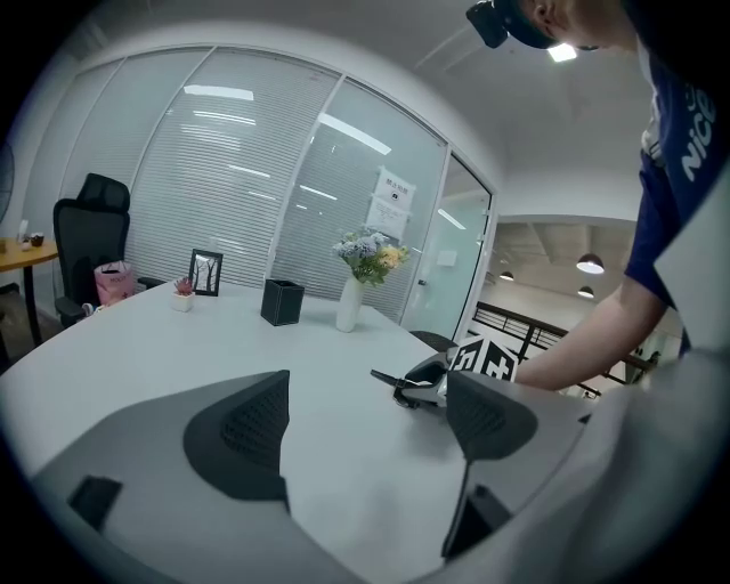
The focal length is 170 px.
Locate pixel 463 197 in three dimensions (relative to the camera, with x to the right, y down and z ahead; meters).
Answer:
(1.094, -1.080, 1.683)

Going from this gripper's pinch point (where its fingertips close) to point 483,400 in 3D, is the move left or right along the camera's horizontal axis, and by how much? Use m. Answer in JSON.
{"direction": "right", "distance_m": 0.036}

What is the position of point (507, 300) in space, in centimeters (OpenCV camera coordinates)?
(272.9, 16.6, 285.3)

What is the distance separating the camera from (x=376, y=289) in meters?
1.302

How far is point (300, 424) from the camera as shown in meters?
0.190

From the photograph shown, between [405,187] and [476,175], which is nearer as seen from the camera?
[405,187]

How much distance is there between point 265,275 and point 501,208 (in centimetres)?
271.0

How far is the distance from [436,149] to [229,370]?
77.08 inches

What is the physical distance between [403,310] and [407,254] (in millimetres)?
992

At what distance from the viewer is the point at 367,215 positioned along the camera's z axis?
1136 mm

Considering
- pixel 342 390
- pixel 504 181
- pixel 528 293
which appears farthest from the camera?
pixel 528 293

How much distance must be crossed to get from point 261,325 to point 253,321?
0.034 metres

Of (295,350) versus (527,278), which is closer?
(295,350)

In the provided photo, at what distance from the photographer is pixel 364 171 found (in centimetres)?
104.9

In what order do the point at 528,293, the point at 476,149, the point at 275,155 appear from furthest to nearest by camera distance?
1. the point at 528,293
2. the point at 476,149
3. the point at 275,155

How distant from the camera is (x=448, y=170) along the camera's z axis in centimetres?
143.8

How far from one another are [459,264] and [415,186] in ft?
3.686

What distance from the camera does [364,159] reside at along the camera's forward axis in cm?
102.5

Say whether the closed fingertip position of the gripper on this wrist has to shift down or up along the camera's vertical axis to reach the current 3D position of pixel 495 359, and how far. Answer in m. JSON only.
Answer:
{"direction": "down", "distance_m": 0.029}

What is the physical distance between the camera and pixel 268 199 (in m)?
0.847

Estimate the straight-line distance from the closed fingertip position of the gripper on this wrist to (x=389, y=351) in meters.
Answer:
0.415

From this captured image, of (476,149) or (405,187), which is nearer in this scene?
(405,187)

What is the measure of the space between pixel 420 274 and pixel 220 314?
137.8 cm

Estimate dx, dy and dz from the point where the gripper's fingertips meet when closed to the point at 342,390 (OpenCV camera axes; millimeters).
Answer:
(-54, 126, 177)

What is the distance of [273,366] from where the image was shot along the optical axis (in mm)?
289

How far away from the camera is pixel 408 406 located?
0.913ft

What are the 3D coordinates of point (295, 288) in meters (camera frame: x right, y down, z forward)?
(-0.211, -0.012, 0.484)
